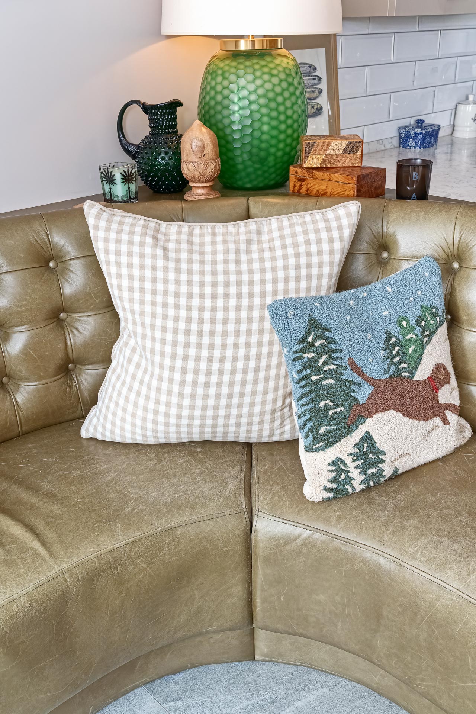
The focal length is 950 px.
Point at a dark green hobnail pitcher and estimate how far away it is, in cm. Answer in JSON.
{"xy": [157, 146], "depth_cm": 238.1}
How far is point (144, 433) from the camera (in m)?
1.986
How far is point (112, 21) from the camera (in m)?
2.458
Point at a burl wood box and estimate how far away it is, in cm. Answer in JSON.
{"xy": [338, 181], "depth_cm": 227.7}
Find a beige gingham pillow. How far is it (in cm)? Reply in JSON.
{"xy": [205, 321], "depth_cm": 193.5}
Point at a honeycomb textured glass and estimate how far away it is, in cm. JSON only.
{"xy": [254, 115], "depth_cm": 234.0}
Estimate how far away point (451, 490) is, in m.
1.872
